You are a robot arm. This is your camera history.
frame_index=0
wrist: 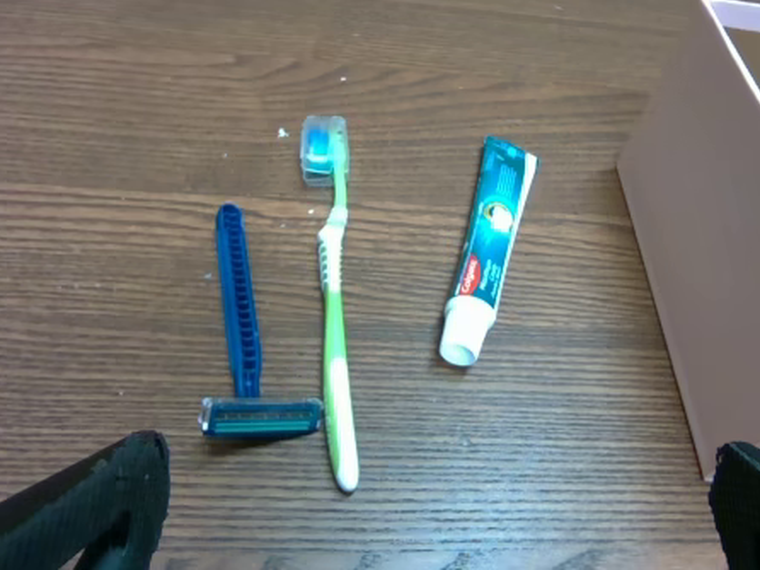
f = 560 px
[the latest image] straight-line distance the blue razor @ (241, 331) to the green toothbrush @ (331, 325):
0.035 m
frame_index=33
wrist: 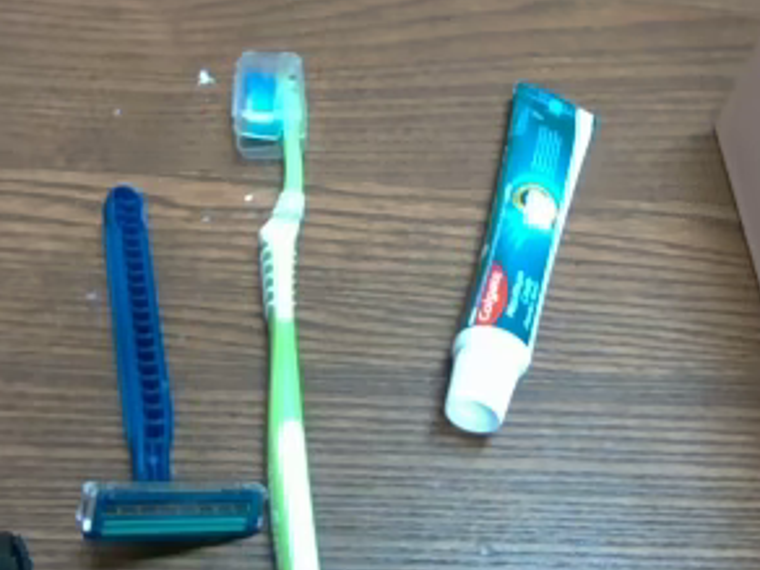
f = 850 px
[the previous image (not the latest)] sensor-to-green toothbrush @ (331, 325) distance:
0.230 m
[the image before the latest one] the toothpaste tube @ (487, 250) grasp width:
0.021 m
